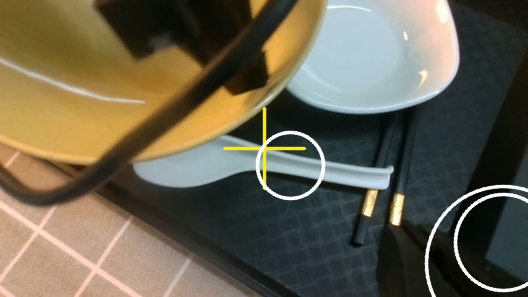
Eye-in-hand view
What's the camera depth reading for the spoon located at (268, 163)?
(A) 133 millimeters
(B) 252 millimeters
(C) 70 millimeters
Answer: (B)
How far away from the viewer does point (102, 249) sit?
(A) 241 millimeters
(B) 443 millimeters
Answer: (A)
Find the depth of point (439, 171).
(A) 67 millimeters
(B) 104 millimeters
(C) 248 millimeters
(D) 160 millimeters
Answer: (C)
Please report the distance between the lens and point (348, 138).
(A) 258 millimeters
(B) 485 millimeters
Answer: (A)
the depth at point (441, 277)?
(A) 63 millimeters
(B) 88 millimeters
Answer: (B)
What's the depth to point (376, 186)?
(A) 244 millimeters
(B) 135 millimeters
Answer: (A)
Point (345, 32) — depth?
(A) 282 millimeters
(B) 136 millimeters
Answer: (A)
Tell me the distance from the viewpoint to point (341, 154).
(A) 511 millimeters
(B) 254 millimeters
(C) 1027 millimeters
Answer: (B)
